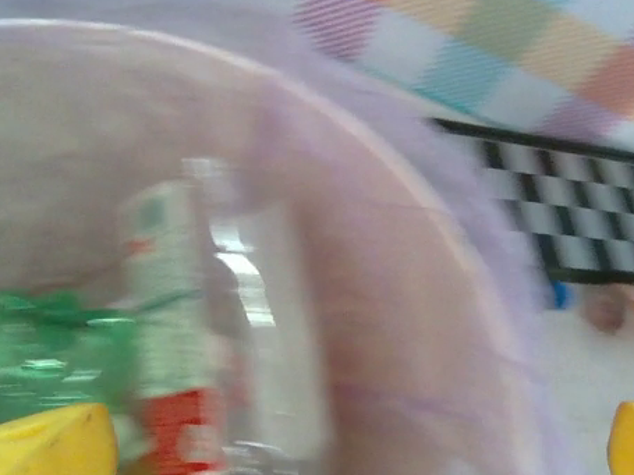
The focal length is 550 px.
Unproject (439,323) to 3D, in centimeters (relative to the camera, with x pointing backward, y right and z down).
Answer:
(-19.9, 4.5, 3.2)

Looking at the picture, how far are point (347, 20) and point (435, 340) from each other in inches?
20.81

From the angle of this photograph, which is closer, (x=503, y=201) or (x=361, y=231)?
(x=361, y=231)

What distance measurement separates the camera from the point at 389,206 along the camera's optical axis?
205 millimetres

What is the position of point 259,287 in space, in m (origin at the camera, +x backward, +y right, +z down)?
(-0.212, -0.021, 0.019)

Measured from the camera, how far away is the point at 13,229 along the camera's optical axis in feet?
0.956

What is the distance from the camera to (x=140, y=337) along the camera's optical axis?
0.222 meters

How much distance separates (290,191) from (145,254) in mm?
63

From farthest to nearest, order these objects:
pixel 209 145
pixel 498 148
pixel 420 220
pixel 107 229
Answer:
pixel 498 148, pixel 107 229, pixel 209 145, pixel 420 220

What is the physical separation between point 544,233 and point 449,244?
1.454ft

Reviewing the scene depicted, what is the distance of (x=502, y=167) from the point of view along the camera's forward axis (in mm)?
614

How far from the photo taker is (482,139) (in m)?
0.625

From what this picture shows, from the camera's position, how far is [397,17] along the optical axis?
62.4 centimetres

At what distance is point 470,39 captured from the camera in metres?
0.628

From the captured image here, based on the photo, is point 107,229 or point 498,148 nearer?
point 107,229

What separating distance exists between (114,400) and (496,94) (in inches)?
24.17

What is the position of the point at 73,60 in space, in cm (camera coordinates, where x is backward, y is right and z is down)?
(-20.8, -9.0, -6.6)

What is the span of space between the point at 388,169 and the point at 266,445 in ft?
0.358

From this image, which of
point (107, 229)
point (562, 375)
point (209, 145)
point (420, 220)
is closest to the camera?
point (420, 220)

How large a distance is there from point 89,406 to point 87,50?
15.7 cm

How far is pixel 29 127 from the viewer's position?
0.235 meters

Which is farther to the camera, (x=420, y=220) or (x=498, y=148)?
(x=498, y=148)

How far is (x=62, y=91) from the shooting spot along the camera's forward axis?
0.219 metres
